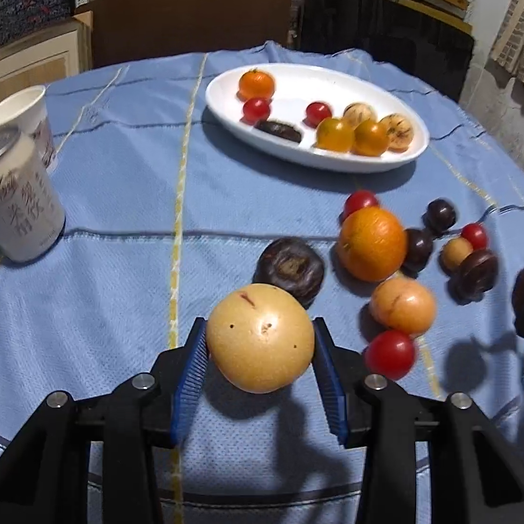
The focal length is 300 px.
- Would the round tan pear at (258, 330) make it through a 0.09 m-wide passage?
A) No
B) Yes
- B
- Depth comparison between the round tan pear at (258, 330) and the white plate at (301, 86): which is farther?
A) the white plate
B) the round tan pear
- A
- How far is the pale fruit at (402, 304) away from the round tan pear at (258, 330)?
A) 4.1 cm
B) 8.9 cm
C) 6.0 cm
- B
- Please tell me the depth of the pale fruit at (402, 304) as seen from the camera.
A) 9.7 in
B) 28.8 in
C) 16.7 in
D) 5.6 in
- D
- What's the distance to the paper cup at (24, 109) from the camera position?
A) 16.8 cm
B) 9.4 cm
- A
